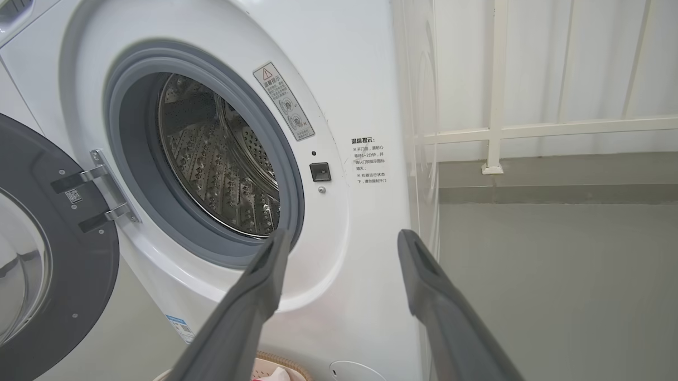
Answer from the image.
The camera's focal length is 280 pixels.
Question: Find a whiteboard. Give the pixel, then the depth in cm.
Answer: I don't see the whiteboard anywhere in the frame.

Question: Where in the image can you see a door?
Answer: (40, 260)

